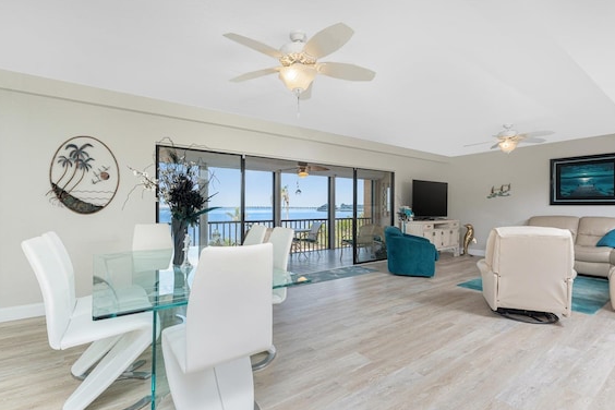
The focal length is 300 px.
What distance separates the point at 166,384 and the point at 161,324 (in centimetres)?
73

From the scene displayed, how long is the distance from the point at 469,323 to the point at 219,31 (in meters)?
3.54

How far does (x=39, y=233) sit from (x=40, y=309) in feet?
2.69

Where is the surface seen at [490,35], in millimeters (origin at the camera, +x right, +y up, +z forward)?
(1376, 1276, 2267)

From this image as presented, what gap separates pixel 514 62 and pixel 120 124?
426 centimetres

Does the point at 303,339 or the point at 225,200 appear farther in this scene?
the point at 225,200

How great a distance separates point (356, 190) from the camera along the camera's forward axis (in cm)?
640

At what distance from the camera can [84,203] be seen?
346cm

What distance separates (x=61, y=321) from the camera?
167 centimetres

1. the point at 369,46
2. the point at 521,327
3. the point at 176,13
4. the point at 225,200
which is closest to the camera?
the point at 176,13

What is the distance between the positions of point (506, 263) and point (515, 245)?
0.67ft

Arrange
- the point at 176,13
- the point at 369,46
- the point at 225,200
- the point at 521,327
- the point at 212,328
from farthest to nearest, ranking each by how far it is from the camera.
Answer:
1. the point at 225,200
2. the point at 521,327
3. the point at 369,46
4. the point at 176,13
5. the point at 212,328

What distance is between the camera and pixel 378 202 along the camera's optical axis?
22.4 feet

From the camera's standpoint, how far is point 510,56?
2.57 meters

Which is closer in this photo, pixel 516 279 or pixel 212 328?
pixel 212 328

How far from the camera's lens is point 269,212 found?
6.61 metres

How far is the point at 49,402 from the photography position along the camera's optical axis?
1.84 m

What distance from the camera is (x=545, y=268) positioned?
3.02 meters

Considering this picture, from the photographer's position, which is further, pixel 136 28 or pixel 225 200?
pixel 225 200

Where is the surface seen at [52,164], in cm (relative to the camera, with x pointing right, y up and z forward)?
(-278, 45, 330)

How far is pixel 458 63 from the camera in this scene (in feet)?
9.05

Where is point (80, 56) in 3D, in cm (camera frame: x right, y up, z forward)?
(-203, 133, 270)

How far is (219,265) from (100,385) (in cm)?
115
